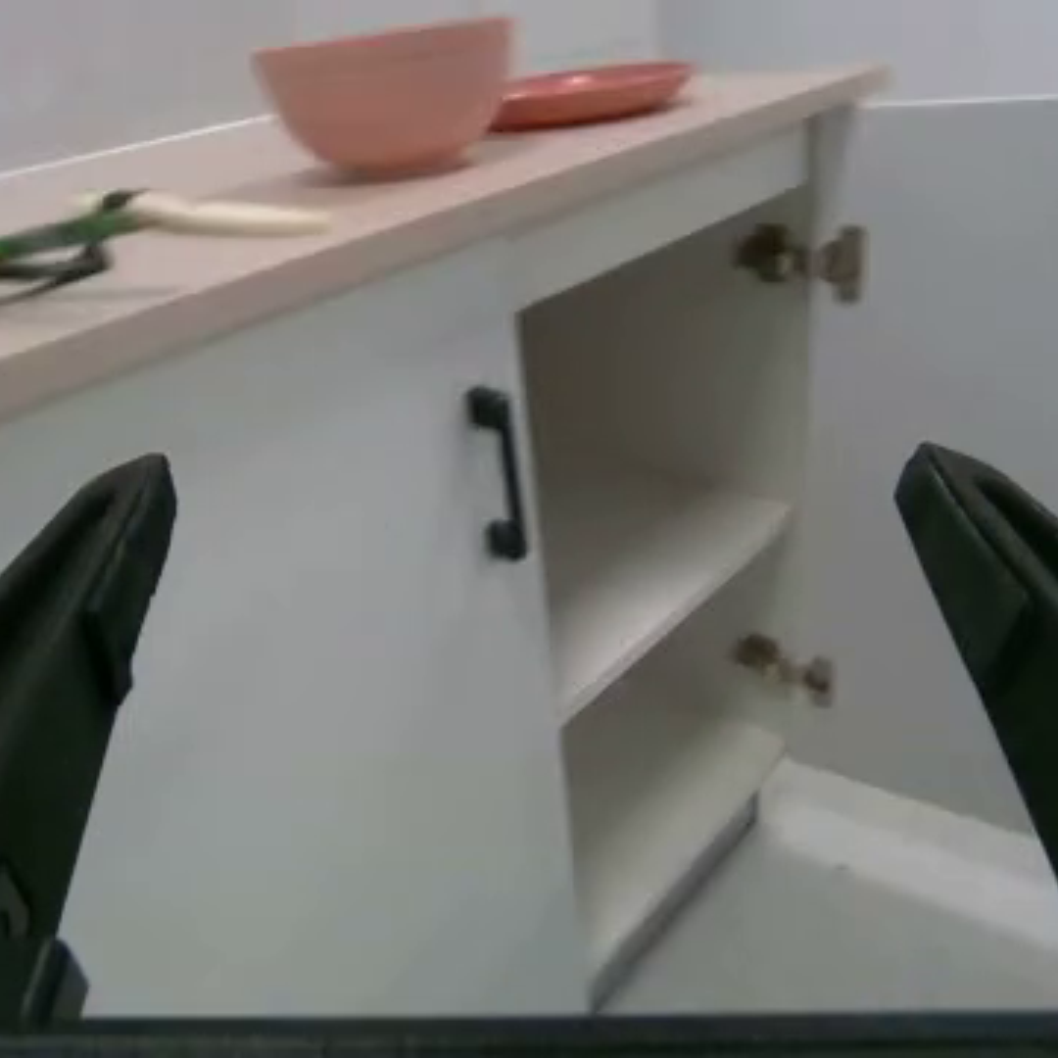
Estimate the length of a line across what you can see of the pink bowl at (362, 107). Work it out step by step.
Physical span ≈ 12.4 cm
Edge pixels: (283, 120), (504, 86)
Apparent span = √((504 - 283)² + (120 - 86)²) = 224 px
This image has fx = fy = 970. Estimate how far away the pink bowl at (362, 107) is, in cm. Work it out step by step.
Distance from the camera = focal length × physical span / apparent span = 970 × 12.4 / 224 = 53.7 cm
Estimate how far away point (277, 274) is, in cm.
40.0
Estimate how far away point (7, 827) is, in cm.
8.6
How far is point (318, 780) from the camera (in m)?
0.504
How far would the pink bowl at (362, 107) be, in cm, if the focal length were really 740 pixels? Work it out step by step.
Distance from the camera = focal length × physical span / apparent span = 740 × 12.4 / 224 = 41.0 cm
